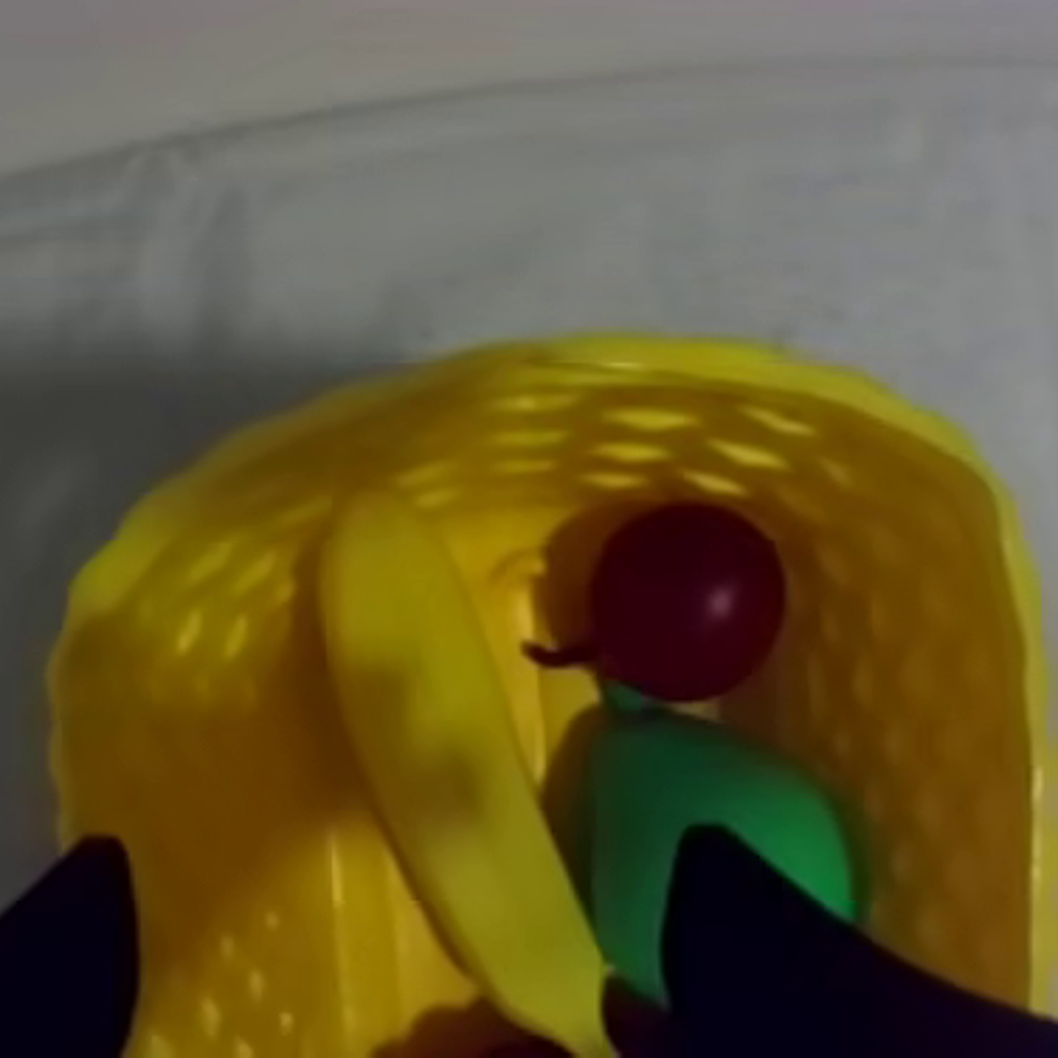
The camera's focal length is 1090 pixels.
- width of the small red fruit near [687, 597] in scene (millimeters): 51
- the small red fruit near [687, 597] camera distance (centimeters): 26.5
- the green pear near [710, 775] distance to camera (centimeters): 25.4
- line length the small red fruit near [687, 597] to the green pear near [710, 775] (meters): 0.045
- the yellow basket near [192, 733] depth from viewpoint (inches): 9.2
